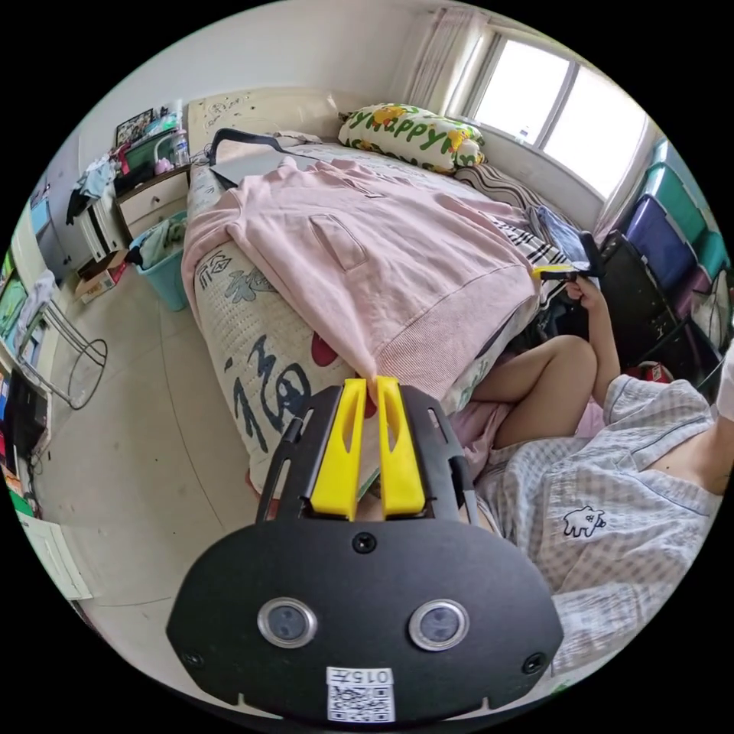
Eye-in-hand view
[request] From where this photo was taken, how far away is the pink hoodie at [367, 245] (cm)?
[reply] 26.8 centimeters.
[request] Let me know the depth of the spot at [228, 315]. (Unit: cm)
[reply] 23.3 centimeters.
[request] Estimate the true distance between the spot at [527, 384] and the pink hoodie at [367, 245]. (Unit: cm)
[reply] 56.3 centimeters.
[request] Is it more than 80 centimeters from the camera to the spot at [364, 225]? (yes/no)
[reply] No.
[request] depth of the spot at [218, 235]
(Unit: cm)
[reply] 28.3 centimeters.
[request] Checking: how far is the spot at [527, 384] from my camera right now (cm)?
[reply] 52.3 centimeters.
